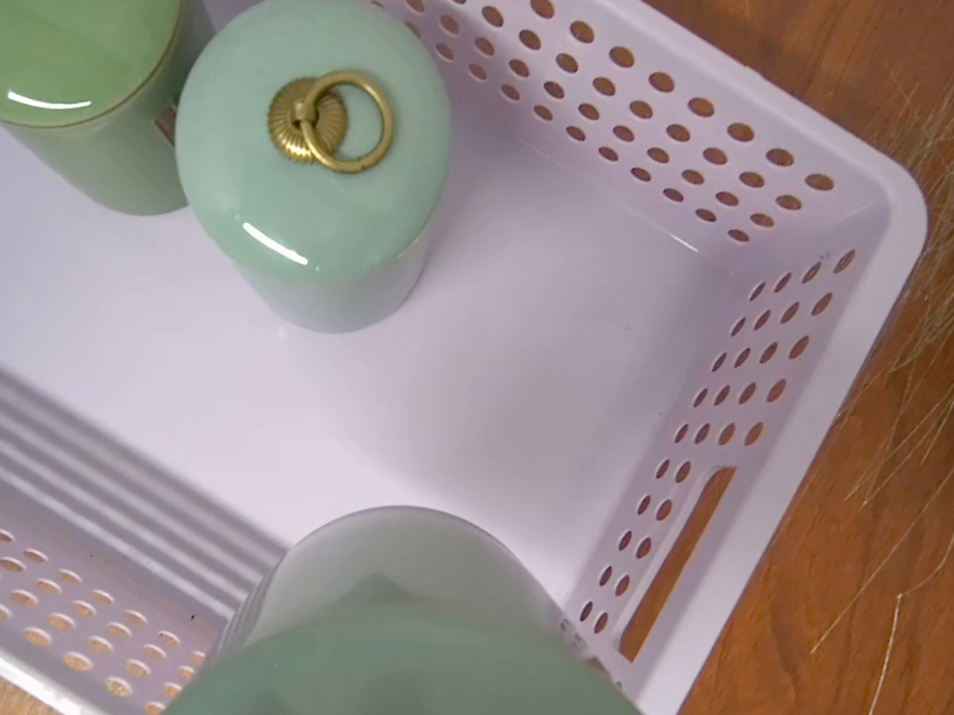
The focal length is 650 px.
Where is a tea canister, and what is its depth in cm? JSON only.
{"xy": [314, 138], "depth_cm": 17.1}
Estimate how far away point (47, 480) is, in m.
0.266
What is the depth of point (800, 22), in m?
0.274
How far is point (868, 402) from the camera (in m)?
0.275
